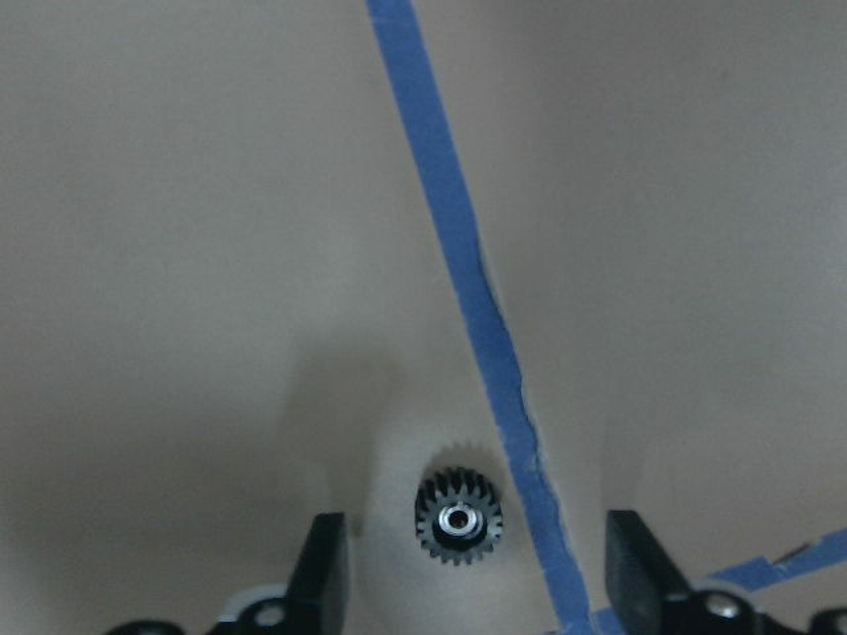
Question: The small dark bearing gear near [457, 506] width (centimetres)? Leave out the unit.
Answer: 2.2

